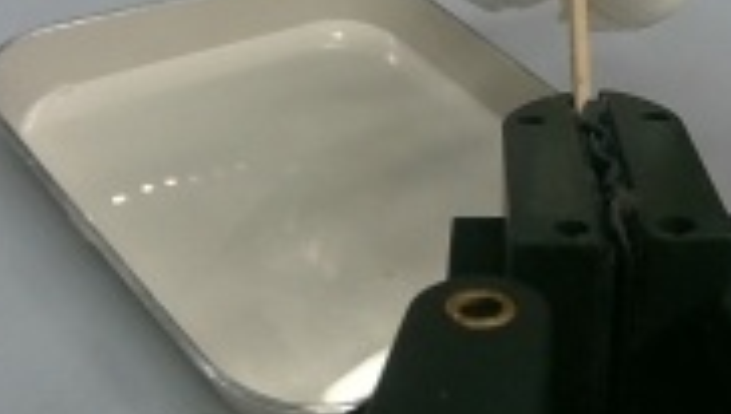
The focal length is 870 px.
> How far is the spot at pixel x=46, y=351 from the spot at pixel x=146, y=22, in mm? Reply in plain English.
113 mm or so.
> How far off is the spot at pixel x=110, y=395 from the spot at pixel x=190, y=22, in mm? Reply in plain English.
I get 131 mm.
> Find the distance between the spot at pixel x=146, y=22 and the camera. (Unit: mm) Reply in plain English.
276 mm or so.
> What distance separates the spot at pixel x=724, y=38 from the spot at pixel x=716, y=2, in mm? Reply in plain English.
Approximately 35 mm.
